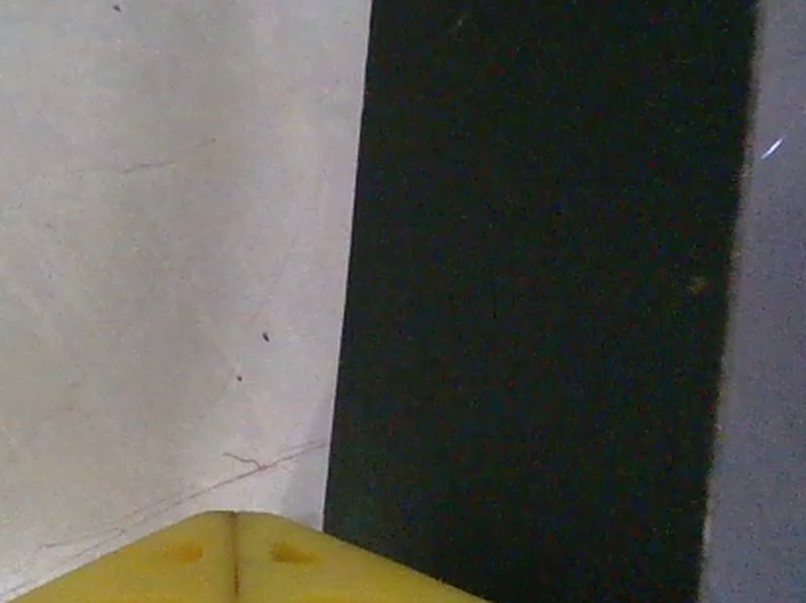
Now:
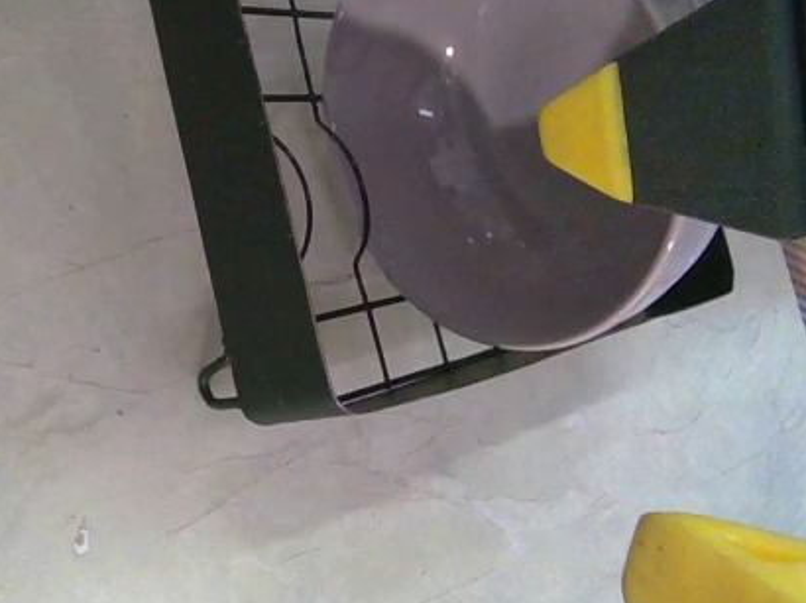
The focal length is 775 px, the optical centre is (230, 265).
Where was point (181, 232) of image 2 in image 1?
hidden
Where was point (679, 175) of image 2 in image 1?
moved
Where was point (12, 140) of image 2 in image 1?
[173, 180]
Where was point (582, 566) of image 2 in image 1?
out of view
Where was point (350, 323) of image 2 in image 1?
hidden
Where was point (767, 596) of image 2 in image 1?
on the gripper
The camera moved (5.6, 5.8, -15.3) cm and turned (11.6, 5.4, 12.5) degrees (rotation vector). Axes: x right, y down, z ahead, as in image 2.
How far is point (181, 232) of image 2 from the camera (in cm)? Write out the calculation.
Same point in image 1: hidden, so can't triangulate
Depth ≈ 29.9 cm
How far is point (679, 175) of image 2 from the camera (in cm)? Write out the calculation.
Same point in image 1: it moved, so can't triangulate
Depth ≈ 17.9 cm
